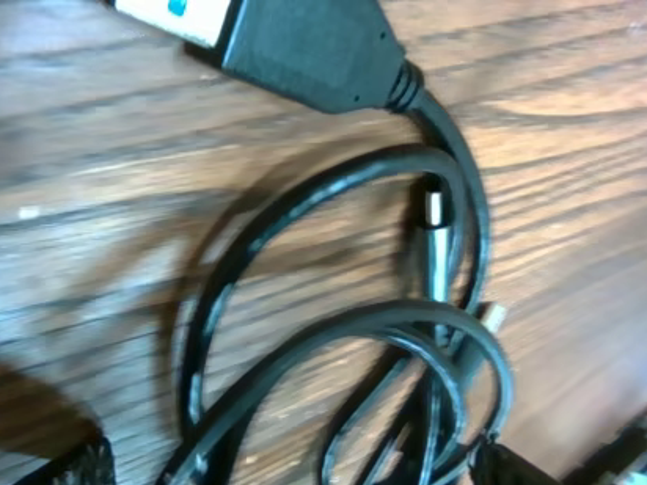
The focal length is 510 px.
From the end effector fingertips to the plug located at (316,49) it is 0.071 metres.
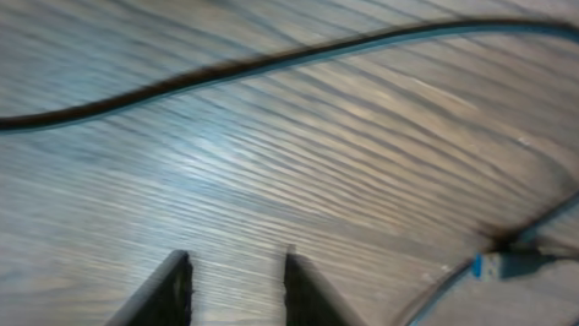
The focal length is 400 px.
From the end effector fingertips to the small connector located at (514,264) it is 0.173 metres.
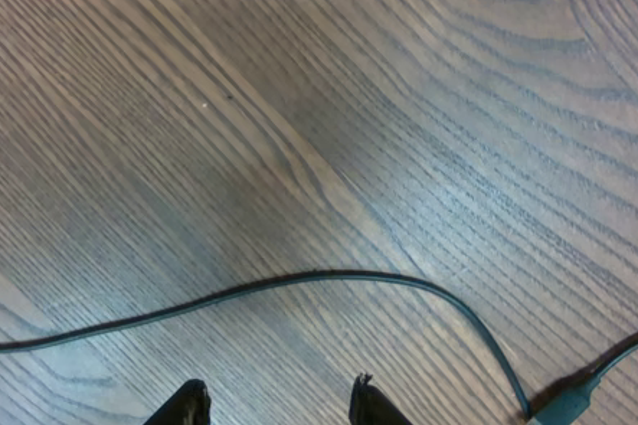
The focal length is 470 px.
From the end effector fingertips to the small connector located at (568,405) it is 0.203 metres.
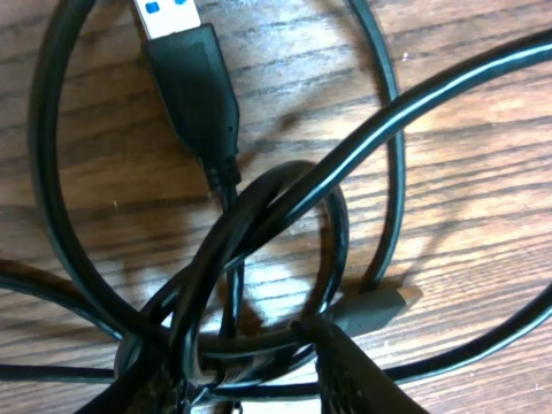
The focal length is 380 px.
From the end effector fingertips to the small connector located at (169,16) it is 0.078 metres.
